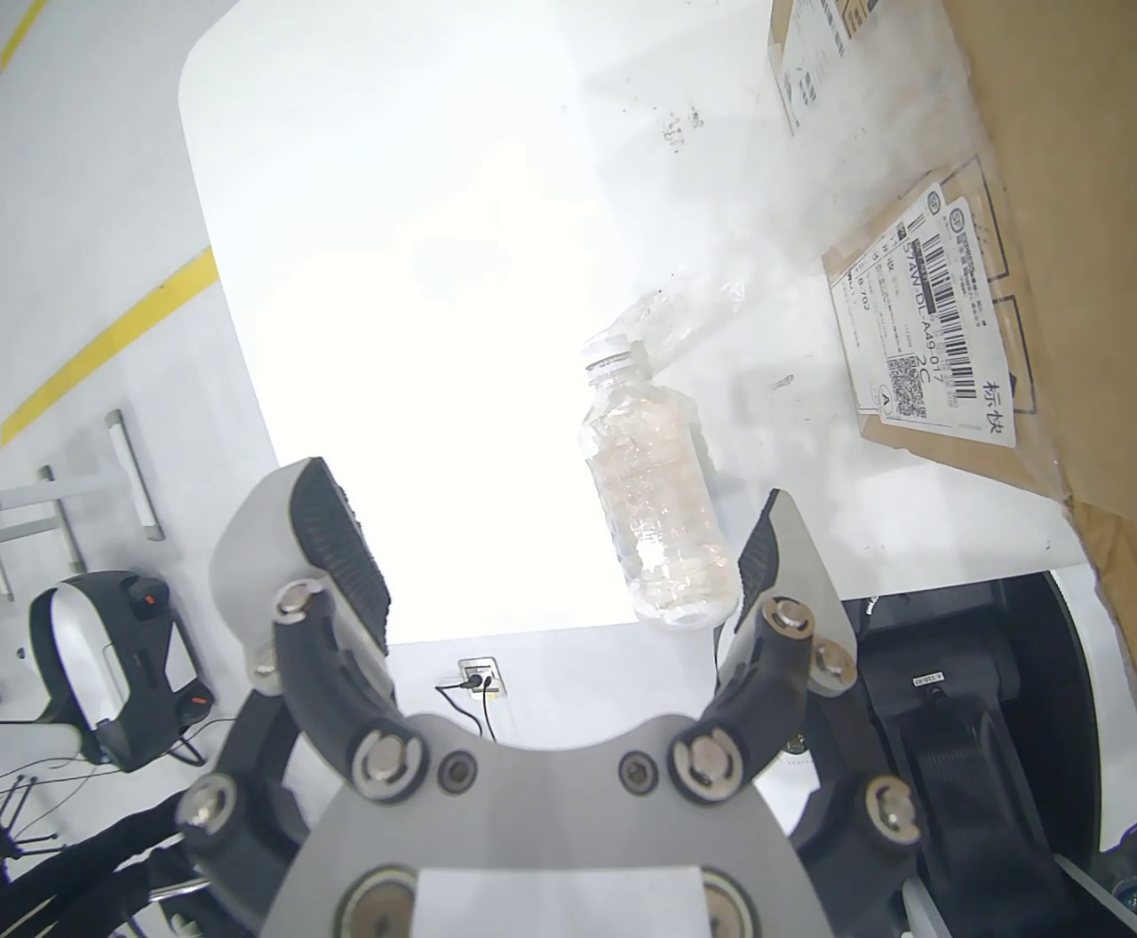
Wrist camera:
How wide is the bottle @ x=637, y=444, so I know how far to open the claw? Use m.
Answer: 0.064
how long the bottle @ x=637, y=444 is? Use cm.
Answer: 18.5
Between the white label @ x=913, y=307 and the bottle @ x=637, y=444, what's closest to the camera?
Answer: white label
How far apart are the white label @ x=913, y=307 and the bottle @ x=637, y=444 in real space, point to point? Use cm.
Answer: 14.4
